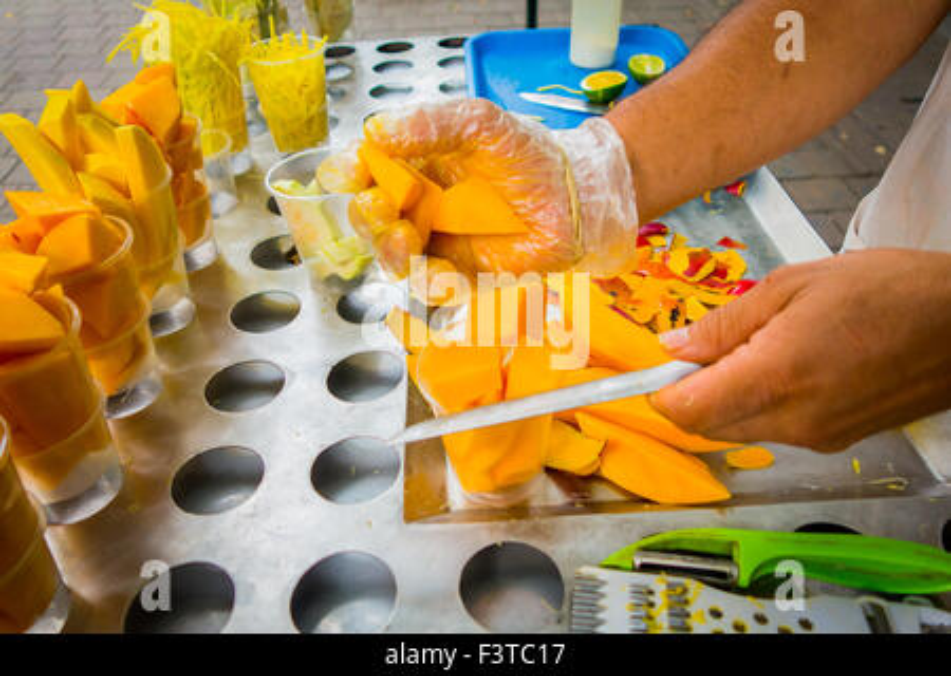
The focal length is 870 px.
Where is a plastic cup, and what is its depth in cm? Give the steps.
Position in the image: (318, 220)
Endpoints: (288, 157), (347, 286)
Size in pixels = sqrt((347 - 288)**2 + (286 - 157)**2) = 142 px
Physical size ~ 8.3 cm
Depth = focal length * physical size / size in pixels = 870 * 8.3 / 142 = 50.9 cm
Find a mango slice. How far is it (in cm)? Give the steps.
Position in the image: (637, 415)
Endpoints: (563, 379), (734, 446)
Size in pixels = sqrt((734 - 563)**2 + (446 - 379)**2) = 184 px
Physical size ~ 9.3 cm
Depth = focal length * physical size / size in pixels = 870 * 9.3 / 184 = 44.0 cm
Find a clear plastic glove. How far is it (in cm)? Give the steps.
Position in the image: (529, 180)
Endpoints: (373, 117), (635, 237)
Size in pixels = sqrt((635 - 373)**2 + (237 - 117)**2) = 288 px
Physical size ~ 16.3 cm
Depth = focal length * physical size / size in pixels = 870 * 16.3 / 288 = 49.2 cm
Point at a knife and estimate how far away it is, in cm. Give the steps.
Position in the image: (550, 402)
Endpoints: (389, 438), (698, 368)
Size in pixels = sqrt((698 - 389)**2 + (438 - 368)**2) = 317 px
Physical size ~ 13.5 cm
Depth = focal length * physical size / size in pixels = 870 * 13.5 / 317 = 37.1 cm
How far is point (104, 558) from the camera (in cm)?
39.4
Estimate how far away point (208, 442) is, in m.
0.45
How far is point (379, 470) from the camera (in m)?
0.45
